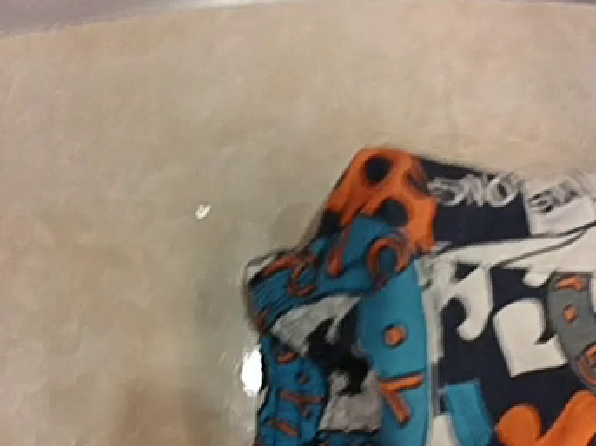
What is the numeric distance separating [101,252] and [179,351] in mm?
54

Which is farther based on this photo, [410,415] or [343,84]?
[343,84]

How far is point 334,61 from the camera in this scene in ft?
0.94

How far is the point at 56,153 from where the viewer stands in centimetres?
25.4

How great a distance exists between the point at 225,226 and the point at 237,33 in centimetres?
10.0

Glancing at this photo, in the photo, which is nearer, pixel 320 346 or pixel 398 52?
pixel 320 346

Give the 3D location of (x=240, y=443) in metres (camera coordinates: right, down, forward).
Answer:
(-0.023, 0.089, 0.228)

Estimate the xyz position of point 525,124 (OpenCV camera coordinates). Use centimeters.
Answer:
(11.8, -5.2, 29.0)

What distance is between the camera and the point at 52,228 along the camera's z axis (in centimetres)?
24.4

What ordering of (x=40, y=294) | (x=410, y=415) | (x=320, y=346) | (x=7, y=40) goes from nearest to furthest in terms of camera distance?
1. (x=410, y=415)
2. (x=320, y=346)
3. (x=40, y=294)
4. (x=7, y=40)

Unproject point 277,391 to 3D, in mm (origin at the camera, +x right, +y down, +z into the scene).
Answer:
(-8, 67, 230)

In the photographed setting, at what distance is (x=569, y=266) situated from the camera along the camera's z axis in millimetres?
239

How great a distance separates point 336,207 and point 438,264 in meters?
0.04

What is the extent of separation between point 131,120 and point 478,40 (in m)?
0.19

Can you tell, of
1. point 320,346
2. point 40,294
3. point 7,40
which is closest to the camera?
point 320,346

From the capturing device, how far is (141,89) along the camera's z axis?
0.27 meters

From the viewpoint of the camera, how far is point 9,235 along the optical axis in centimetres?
24.0

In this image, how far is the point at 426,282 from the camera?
186 millimetres

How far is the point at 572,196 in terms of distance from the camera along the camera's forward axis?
0.26m

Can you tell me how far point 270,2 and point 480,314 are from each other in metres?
0.19

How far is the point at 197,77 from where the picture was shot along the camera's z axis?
0.27 meters

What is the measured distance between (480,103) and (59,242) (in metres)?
0.21

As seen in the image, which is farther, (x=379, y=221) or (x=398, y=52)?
(x=398, y=52)
